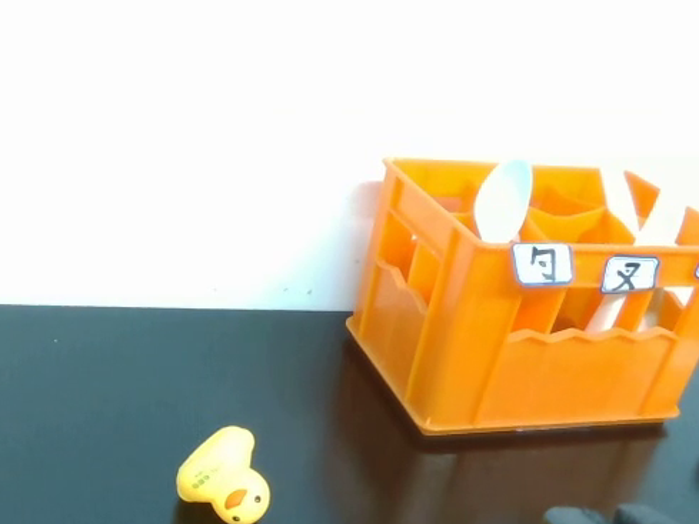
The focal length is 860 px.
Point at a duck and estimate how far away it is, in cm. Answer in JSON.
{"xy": [223, 479], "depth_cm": 44.3}
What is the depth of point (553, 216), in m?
0.593
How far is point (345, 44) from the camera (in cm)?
57.2
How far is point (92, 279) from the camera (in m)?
0.618
